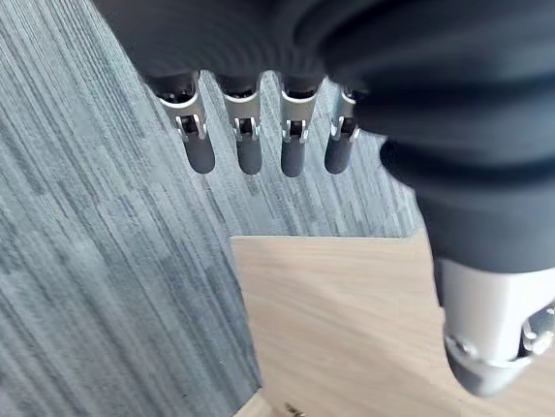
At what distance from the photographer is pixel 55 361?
513 millimetres

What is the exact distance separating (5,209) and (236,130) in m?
0.539

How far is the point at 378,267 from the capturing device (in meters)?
0.391

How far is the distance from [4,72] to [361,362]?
745 mm

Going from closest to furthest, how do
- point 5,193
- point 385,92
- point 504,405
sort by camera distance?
1. point 385,92
2. point 504,405
3. point 5,193

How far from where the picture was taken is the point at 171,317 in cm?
64.5

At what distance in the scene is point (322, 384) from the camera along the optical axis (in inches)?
21.33

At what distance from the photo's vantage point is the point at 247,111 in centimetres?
14.1

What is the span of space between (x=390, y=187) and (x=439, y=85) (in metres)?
1.302

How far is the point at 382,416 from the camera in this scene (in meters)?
0.441

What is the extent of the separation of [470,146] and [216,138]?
74.1 centimetres

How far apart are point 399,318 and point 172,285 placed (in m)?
0.479

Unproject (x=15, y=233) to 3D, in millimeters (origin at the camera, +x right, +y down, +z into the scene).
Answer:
(-432, 41, 493)

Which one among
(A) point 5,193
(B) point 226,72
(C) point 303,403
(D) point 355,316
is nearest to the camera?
(B) point 226,72

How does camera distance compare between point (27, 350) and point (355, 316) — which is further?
point (27, 350)

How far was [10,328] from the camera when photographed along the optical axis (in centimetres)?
47.9

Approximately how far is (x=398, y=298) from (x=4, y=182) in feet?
2.075

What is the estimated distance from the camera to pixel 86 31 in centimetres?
58.0

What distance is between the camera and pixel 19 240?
497 millimetres

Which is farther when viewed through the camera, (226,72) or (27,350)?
(27,350)

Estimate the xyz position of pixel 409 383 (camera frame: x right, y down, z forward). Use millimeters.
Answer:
(181, 239, 389)

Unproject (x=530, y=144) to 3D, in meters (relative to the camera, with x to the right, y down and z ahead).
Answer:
(0.035, -0.009, 0.040)

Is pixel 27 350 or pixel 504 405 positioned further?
pixel 27 350
